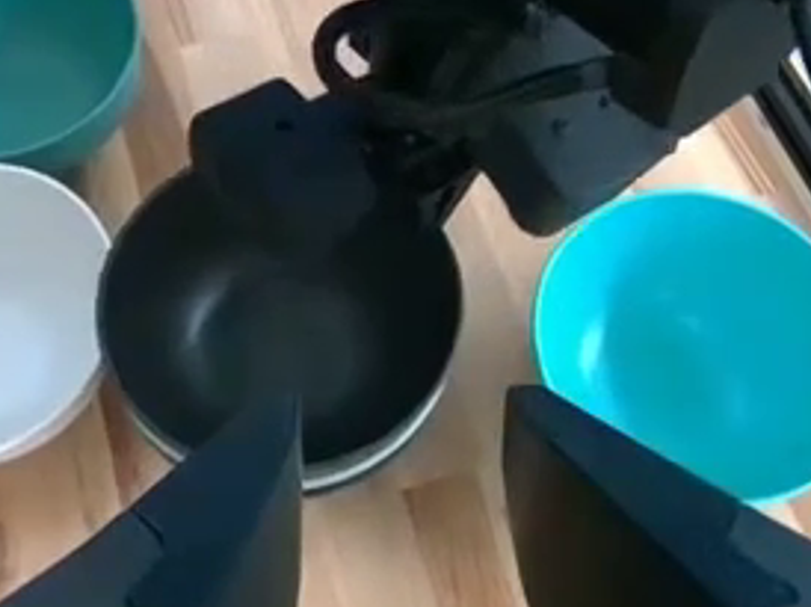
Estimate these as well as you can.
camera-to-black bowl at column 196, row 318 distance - 442 mm.
